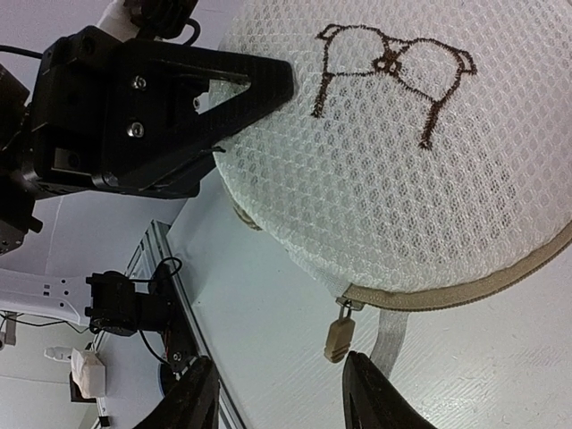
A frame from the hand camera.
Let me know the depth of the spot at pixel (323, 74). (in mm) 96 mm
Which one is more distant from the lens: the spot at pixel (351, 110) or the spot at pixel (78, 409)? The spot at pixel (78, 409)
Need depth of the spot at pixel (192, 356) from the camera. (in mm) 415 mm
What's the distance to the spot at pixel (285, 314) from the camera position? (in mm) 343 mm
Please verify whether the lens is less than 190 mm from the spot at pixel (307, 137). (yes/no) Yes
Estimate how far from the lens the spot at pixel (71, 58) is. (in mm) 93 mm
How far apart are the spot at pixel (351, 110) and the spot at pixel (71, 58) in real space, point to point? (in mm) 110 mm
